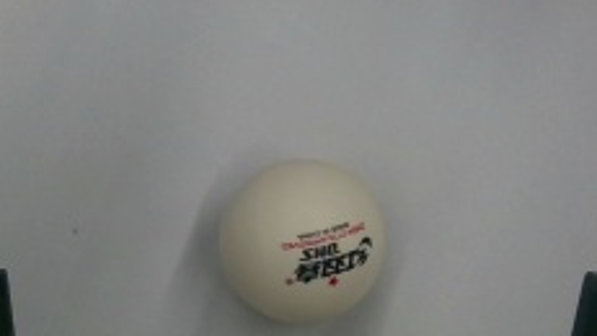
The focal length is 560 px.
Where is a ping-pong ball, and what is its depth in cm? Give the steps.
Position in the image: (303, 246)
Edges: (220, 241), (383, 241)
Apparent size = 383 − 220 = 163 px
Real size ≈ 3.7 cm
Depth = focal length × real size / apparent size = 560 × 3.7 / 163 = 12.7 cm
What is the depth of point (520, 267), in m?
0.16
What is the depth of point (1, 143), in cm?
17.1
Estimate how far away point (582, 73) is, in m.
0.17
